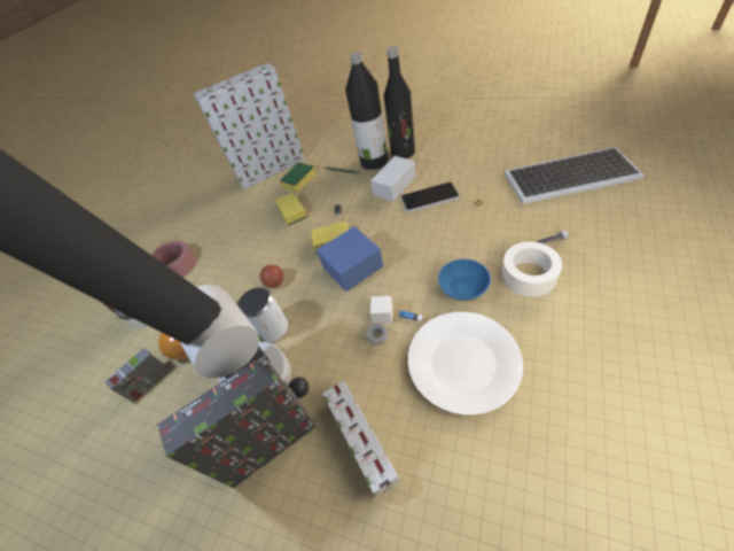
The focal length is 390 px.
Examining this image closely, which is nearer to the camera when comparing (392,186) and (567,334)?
(567,334)

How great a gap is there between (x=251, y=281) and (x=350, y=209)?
331mm

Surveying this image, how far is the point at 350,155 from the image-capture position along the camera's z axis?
1.235 m

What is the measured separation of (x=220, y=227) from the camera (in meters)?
1.113

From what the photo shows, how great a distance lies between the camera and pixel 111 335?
0.924 m

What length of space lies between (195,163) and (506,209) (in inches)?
41.60

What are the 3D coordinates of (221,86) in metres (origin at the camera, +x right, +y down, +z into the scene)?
(-0.382, -0.497, 1.017)

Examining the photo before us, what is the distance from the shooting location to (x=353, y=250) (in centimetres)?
87.7

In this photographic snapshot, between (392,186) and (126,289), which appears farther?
(392,186)

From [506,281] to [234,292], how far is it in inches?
25.00

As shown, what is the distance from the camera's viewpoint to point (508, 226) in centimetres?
93.5

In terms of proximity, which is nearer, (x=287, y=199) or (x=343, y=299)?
(x=343, y=299)

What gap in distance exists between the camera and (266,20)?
7.360 feet

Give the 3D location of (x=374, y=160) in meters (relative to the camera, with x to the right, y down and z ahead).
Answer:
(0.022, -0.340, 1.140)

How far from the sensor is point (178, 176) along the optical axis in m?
1.327

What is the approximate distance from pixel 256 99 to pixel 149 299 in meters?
0.775

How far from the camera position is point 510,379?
689 mm
